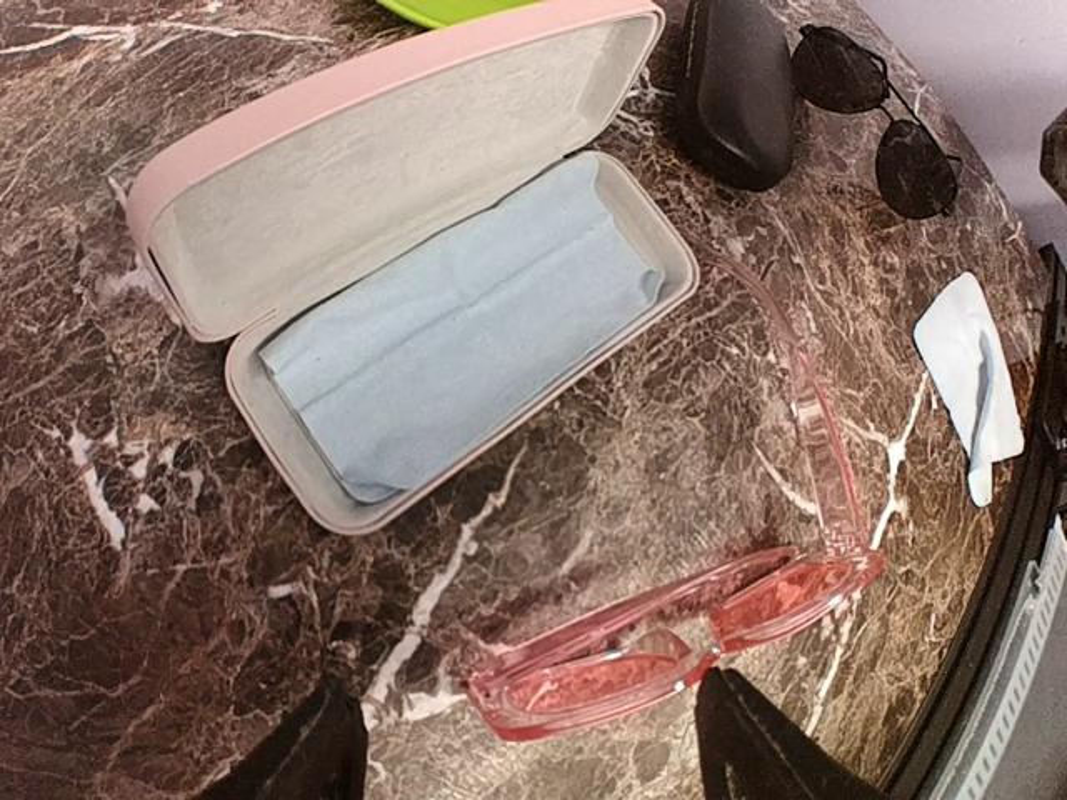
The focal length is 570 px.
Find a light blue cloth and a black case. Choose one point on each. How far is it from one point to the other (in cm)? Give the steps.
Light blue cloth: at (397, 374), depth: about 17.2 cm
Black case: at (736, 82), depth: about 22.4 cm
Difference in the image plane: about 19.6 cm
Depth difference = 22.4 - 17.2 = 5.2 cm
Distance = sqrt(difference in the image plane^2 + depth difference^2) = sqrt(19.6^2 + 5.2^2) = 20.3 cm
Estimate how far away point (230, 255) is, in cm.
13.1
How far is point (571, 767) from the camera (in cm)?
16.3
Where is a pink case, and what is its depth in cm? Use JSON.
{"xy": [294, 195], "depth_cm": 13.5}
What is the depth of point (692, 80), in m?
0.223
